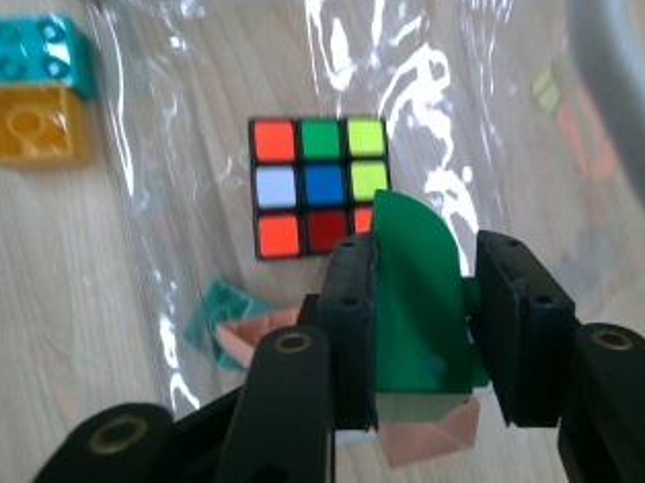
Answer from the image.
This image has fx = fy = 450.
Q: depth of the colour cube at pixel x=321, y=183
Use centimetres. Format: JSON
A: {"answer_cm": 17.7}
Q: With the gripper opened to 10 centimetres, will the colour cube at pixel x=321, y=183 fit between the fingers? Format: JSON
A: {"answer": true}
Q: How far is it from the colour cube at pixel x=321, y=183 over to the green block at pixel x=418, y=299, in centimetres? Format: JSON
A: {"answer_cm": 9.5}
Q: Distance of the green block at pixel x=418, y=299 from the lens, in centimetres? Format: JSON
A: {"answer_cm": 9.4}
